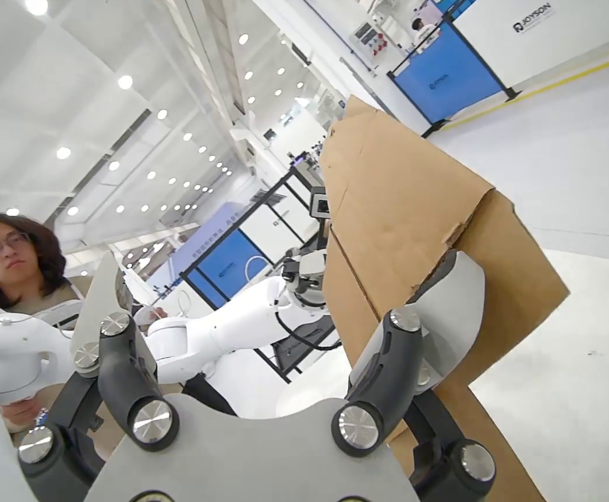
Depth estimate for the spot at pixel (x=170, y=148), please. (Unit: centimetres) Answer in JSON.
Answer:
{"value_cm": 493.5}
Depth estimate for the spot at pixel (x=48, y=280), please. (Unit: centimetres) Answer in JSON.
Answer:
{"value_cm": 64.0}
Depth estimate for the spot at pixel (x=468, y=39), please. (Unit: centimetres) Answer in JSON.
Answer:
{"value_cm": 292.8}
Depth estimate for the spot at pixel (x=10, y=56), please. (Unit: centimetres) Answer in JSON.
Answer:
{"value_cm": 199.4}
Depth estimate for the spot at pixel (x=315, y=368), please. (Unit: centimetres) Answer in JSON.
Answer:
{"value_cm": 70.2}
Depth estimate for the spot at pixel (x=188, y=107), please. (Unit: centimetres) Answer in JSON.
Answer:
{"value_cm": 454.1}
